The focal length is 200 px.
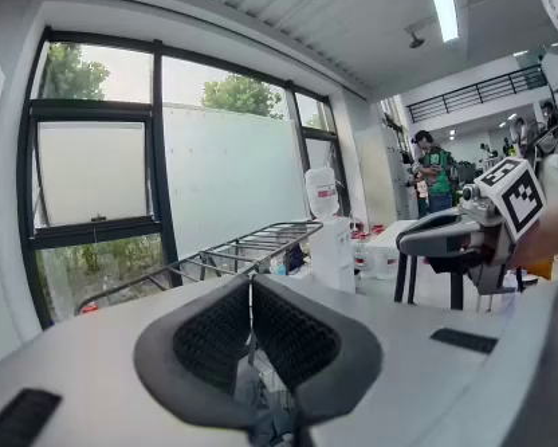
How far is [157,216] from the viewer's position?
4.033 ft

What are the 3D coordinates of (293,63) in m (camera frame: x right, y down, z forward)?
(0.215, -1.770, 1.840)

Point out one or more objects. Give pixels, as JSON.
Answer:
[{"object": "rack", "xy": [246, 249]}]

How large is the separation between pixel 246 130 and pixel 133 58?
1206mm

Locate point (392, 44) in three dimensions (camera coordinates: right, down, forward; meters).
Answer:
(1.676, -2.307, 1.957)

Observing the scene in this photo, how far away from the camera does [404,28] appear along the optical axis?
63.67 inches

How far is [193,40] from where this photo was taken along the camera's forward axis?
3.750ft

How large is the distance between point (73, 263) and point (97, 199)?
45.7 centimetres

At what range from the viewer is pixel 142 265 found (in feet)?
4.092

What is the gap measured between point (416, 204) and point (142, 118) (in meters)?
4.412

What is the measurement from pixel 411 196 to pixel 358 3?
304.3 centimetres

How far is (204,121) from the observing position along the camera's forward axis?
148.9 centimetres

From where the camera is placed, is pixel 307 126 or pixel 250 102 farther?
pixel 307 126

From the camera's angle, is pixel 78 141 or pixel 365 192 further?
pixel 365 192

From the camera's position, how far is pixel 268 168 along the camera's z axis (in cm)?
204.1

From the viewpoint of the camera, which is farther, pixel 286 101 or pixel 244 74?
pixel 286 101

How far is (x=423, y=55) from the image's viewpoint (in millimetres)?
2231

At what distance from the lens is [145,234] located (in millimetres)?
1174
